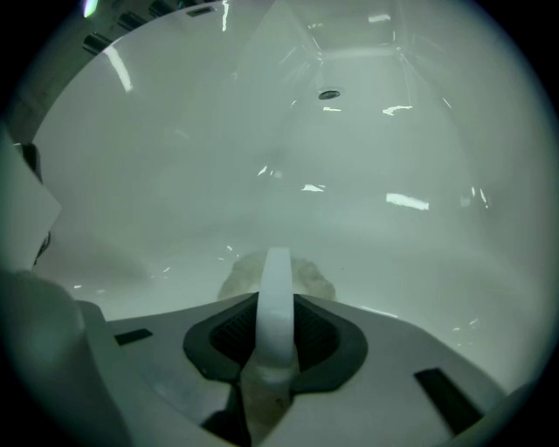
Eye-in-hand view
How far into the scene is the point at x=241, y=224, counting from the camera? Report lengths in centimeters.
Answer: 23.9 cm
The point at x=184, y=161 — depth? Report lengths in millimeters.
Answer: 217 mm
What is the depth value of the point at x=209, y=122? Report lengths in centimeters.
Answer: 22.5 cm
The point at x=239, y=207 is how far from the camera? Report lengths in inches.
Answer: 9.7 in
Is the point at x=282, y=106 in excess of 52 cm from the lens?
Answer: no
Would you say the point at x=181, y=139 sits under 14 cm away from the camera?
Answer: no
